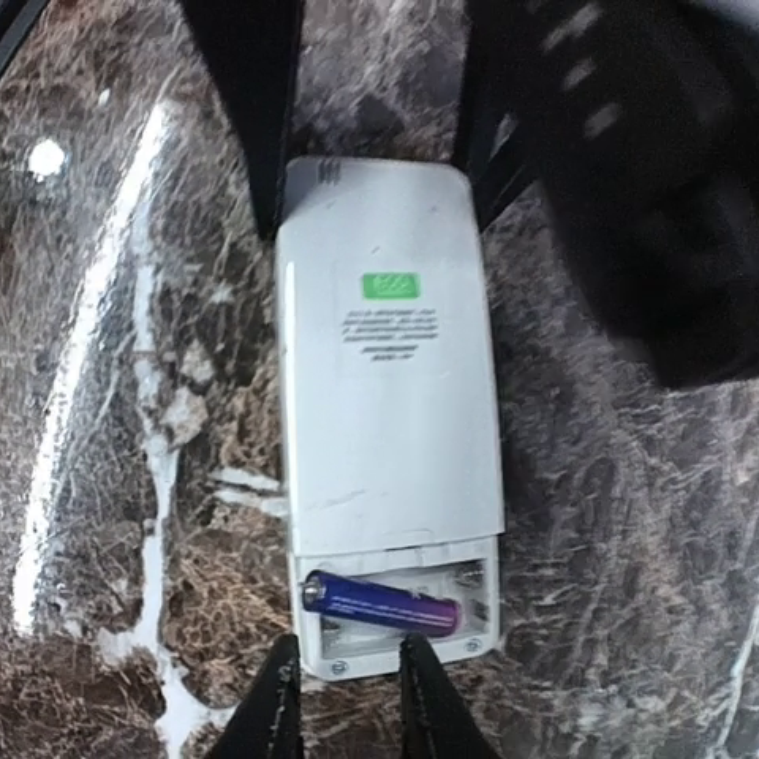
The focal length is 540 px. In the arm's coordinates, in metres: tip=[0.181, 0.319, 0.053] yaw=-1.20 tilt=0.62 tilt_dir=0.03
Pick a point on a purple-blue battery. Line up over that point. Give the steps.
Purple-blue battery: at (337, 596)
Going straight down, the gripper lands at: (326, 620)
Error right in the image ≈ 0.002 m
Error up in the image ≈ 0.006 m
Image right, in the arm's axes = (cos(yaw), sin(yaw)) = (cos(-1.20), sin(-1.20)) = (0.362, -0.932)
Image up, in the arm's axes = (-sin(yaw), cos(yaw)) = (0.932, 0.362)
Move = error right × image right + error up × image up = 0.002 × (0.362, -0.932) + 0.006 × (0.932, 0.362) = (0.006, 0.000) m
New position = tip + move = (0.181, 0.319) + (0.006, 0.000) = (0.187, 0.319) m
Distance to move = √(0.006² + 0.000²) = 0.006 m
Lined up to begin with (within 0.02 m)? 0.006 < 0.02, so yes
